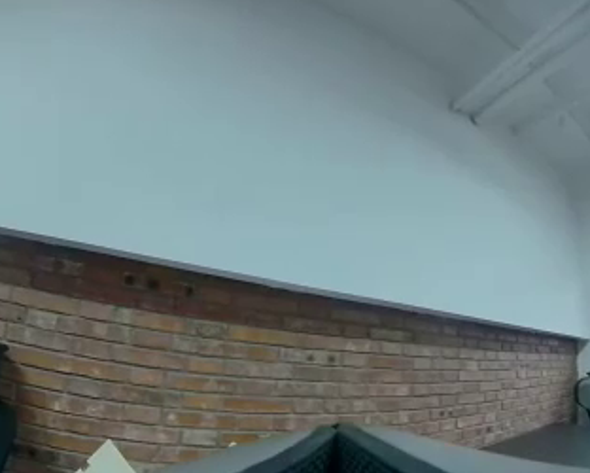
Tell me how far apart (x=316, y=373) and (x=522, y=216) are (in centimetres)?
173.0

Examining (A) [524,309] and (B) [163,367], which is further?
(A) [524,309]

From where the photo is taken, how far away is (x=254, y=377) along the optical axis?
2.837 feet

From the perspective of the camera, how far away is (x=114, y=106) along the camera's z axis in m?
0.88

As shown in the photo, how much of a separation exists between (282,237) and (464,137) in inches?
55.82

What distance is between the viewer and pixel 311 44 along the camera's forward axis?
1343 millimetres

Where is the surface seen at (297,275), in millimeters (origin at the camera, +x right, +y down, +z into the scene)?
(8, 122, 898)

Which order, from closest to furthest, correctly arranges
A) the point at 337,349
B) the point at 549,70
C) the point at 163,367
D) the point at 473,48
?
the point at 163,367 < the point at 337,349 < the point at 549,70 < the point at 473,48

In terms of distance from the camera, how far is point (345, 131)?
120.2 centimetres

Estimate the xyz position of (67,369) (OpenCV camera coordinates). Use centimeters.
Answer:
(-69.9, 36.6, 68.9)

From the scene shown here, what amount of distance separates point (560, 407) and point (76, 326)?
9.674ft

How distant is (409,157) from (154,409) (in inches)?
56.76

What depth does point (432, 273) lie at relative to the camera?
3.642 ft

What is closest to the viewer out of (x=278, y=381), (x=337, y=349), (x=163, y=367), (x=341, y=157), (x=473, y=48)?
(x=163, y=367)

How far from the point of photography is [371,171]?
1.18 m

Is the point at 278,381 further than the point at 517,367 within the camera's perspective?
No

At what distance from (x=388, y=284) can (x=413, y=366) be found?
0.41 metres

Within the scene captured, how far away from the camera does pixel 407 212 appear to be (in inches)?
46.13

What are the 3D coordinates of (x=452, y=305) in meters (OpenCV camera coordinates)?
(0.680, 0.282, 1.094)

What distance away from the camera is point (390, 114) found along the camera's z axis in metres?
1.37

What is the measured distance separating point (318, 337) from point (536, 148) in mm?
2703

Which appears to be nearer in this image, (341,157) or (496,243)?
(341,157)

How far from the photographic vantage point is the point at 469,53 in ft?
5.20
